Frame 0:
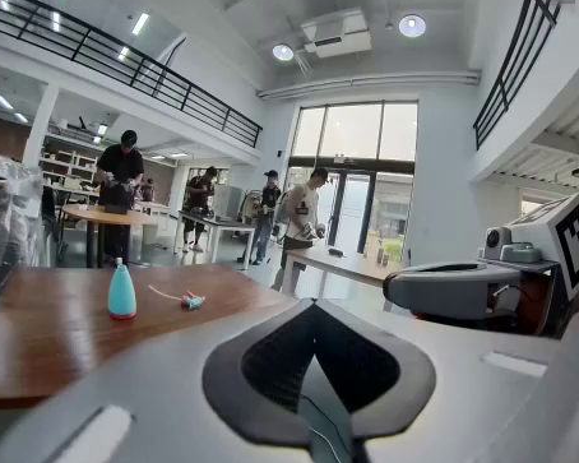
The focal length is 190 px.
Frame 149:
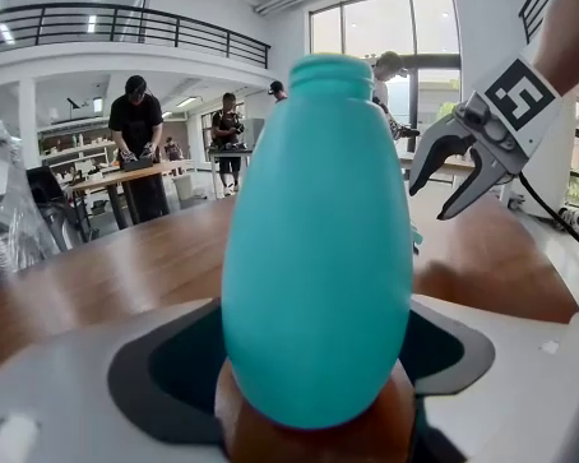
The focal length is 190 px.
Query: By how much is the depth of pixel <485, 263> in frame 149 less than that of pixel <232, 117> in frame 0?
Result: 15.3 feet
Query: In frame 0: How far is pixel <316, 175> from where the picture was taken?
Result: 6.6 feet
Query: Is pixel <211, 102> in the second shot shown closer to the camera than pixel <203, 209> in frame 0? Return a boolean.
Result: false
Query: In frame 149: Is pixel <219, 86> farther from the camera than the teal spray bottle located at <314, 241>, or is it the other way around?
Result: pixel <219, 86>
